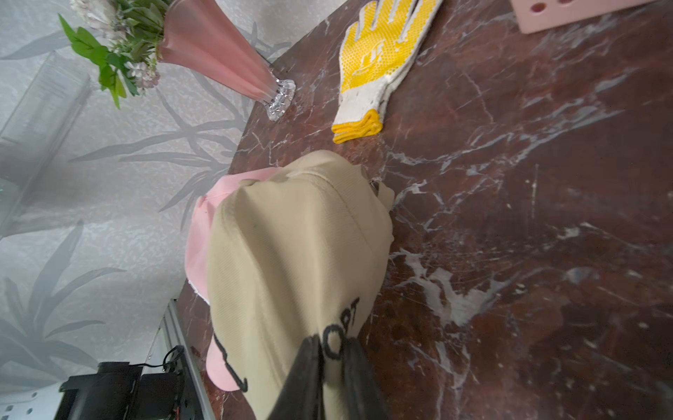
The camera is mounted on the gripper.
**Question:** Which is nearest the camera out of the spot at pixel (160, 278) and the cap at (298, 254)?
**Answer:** cap at (298, 254)

